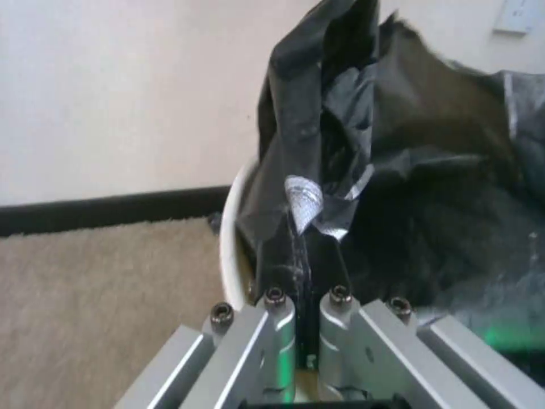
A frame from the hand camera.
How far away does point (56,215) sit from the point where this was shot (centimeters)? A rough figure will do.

51 centimeters.

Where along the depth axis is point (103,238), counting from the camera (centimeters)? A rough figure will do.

52 centimeters.

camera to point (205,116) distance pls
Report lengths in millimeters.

485 millimeters.

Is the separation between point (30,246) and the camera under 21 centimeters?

No.

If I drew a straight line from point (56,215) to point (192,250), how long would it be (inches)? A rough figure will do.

10 inches.

